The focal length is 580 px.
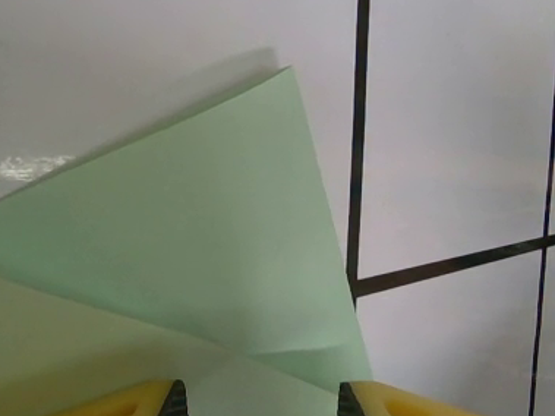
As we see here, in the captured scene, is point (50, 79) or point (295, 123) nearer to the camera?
point (50, 79)

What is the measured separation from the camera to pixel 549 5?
0.178m

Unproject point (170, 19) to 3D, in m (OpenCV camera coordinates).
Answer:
(-0.017, -0.029, 0.088)

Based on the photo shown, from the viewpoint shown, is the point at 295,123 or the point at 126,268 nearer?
the point at 126,268

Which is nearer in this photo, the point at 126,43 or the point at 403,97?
the point at 126,43

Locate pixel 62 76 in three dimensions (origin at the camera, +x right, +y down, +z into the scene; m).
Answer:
(-0.030, -0.018, 0.078)

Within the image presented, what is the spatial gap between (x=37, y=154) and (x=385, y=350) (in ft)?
0.307

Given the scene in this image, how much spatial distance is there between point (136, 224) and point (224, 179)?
18 millimetres

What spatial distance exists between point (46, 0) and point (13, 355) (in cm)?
4.8

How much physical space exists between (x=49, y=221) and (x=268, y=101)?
0.146 ft

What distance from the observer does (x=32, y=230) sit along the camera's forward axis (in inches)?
3.04

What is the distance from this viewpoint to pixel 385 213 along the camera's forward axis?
132mm

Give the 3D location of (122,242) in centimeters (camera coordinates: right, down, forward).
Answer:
(-2.4, 0.5, 8.7)

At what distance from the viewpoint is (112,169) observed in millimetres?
84

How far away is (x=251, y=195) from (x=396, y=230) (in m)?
0.046

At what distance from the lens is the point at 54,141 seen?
0.256 ft

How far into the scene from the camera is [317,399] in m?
0.122

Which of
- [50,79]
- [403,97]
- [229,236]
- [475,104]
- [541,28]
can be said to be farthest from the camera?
[541,28]

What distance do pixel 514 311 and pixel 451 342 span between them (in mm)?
37

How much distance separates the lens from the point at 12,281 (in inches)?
3.00

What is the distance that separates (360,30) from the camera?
119 millimetres

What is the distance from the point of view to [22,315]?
78 mm

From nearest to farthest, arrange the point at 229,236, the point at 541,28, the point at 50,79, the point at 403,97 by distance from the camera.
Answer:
the point at 50,79 → the point at 229,236 → the point at 403,97 → the point at 541,28
